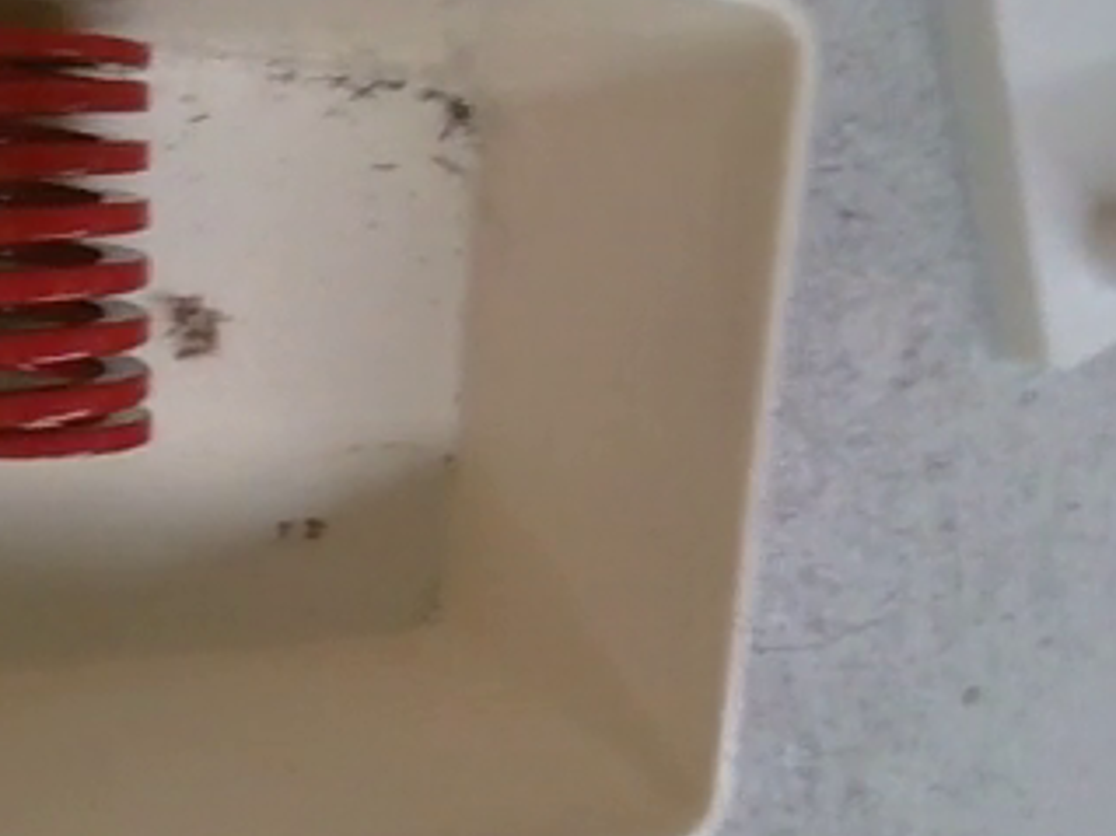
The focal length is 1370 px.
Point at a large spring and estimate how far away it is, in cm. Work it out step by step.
Location: (33, 274)
Edge pixels: (26, 29), (26, 456)
Size in pixels = 456 − 29 = 427 px
Physical size ≈ 5.3 cm
Distance from the camera = focal length × physical size ÷ size in pixels = 1370 × 5.3 ÷ 427 = 17.0 cm
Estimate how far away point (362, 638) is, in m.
0.23
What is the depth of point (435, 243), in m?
0.22
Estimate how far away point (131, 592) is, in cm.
21.2
